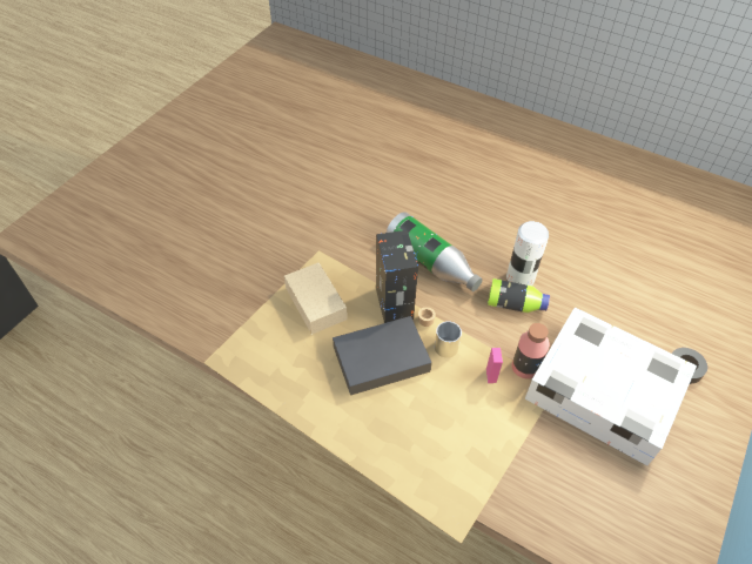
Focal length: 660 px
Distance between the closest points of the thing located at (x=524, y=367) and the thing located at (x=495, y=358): 31 mm
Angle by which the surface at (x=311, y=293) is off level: 0°
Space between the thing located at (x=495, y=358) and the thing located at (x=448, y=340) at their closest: 56 mm
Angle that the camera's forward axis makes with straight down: 38°
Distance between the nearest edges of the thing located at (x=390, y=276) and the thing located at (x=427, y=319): 7 mm
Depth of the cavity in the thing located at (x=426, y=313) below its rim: 14 mm
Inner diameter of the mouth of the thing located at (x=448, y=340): 40 mm
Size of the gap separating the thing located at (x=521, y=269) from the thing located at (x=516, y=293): 13 mm
